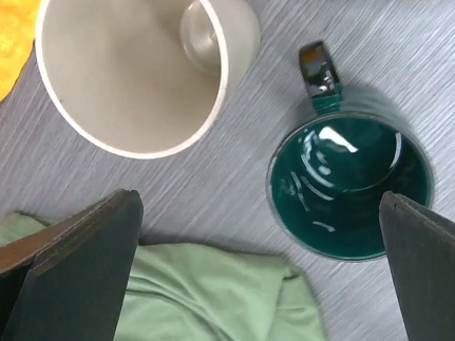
The dark teal mug never gets reached by a sideways scan starting at the image centre if the scan goes which way, left or right? Answer in JSON. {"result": "left"}
If a cursor that belongs on the dark teal mug sat on the beige cup instead, which way would it be off, right or left? Answer in JSON. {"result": "left"}
If this photo were printed on thin paper, held up to a light and viewed from the back, on which side would the beige cup be: right or left? Answer in JSON. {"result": "right"}
If you crop this photo from the top edge downward, is the beige cup the last of the two to be cut away, compared with the dark teal mug? Answer in JSON. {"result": "no"}
